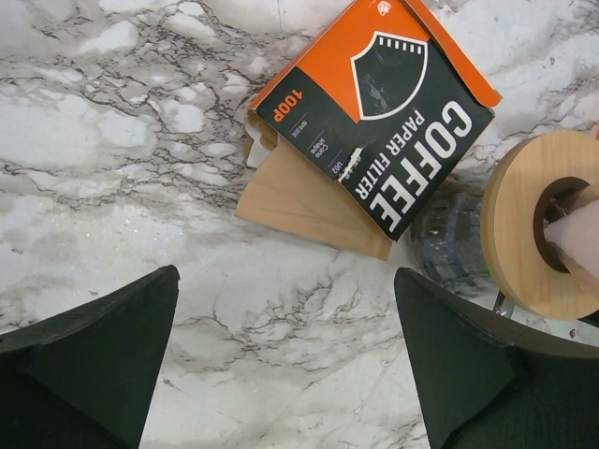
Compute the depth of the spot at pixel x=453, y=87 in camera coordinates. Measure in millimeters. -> Around 265 mm.
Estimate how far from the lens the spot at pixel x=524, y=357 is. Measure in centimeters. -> Around 6.4 cm.
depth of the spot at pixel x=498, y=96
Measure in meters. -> Around 0.277 m.
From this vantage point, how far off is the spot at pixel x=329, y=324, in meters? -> Around 0.300 m.
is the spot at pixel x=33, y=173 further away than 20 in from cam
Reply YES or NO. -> NO.
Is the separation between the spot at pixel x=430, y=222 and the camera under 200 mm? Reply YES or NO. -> NO.
